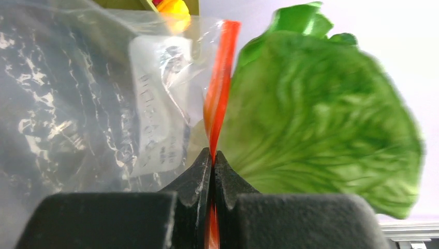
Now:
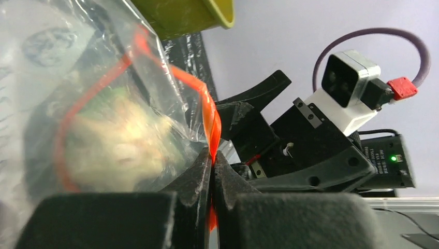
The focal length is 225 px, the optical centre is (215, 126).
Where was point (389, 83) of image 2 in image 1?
moved
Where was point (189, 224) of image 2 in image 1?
on the gripper
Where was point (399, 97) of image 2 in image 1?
moved
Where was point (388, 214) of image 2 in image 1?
hidden
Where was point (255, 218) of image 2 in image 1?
on the gripper
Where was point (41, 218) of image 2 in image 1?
on the gripper
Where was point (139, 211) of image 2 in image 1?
on the gripper
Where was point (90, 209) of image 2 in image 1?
on the gripper
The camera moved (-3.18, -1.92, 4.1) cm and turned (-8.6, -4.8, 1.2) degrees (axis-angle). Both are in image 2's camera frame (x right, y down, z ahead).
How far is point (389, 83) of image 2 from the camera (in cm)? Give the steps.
In image 1: it moved, so can't triangulate
Depth ~ 19.4 cm
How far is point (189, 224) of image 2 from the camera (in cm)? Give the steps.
In image 1: it moves with the camera, so can't triangulate
Depth ~ 4.8 cm
